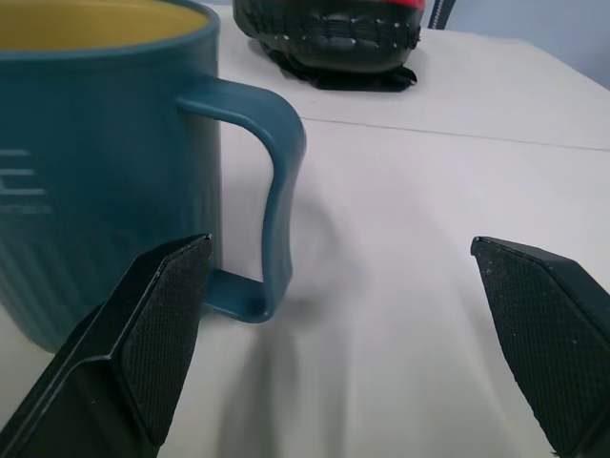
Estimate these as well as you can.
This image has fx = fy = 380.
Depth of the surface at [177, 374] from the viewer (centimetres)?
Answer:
7.5 centimetres
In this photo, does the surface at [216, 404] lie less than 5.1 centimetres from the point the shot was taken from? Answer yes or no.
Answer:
No
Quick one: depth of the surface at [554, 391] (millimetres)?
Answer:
69 millimetres
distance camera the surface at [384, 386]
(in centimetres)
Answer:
12.7 centimetres
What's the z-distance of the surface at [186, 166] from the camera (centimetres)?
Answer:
10.0 centimetres
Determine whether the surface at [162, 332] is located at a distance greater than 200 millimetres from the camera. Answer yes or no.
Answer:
No
